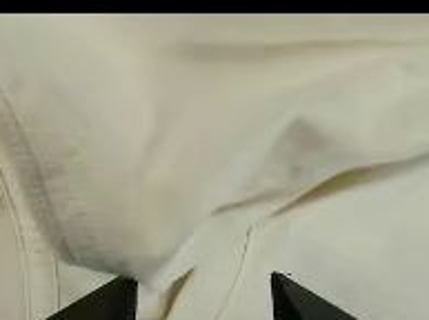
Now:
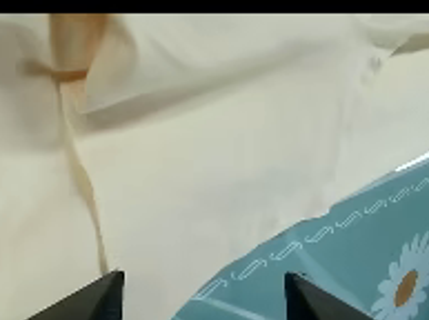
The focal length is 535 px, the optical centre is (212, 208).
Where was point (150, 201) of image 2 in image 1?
[248, 217]
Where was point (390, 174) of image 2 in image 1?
out of view
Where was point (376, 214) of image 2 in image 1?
out of view
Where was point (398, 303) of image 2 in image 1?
out of view
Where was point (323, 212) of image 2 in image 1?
out of view
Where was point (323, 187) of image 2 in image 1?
out of view
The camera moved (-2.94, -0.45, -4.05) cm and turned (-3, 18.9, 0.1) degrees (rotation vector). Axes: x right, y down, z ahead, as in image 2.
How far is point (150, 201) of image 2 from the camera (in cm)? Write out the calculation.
Same point in image 1: (248, 217)
Lens distortion: small
Without the rotation = (248, 217) rotated by (3, -18.9, -0.1) degrees = (68, 189)
Parallax in x = 68 - 150 = -82 px
Pixels from centre = 68 - 212 = -144 px
Depth = (focal length * move right - pixels from centre * move ahead) / parallax = (535 * (-2.94) - (-144) * (-4.05)) / (-82) = (-1572.9 - 583.2) / (-82) = -2156.1 / (-82) = 26.3 cm
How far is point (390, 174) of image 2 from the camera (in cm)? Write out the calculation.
Same point in image 1: out of view, so can't triangulate
Depth: about 41.6 cm
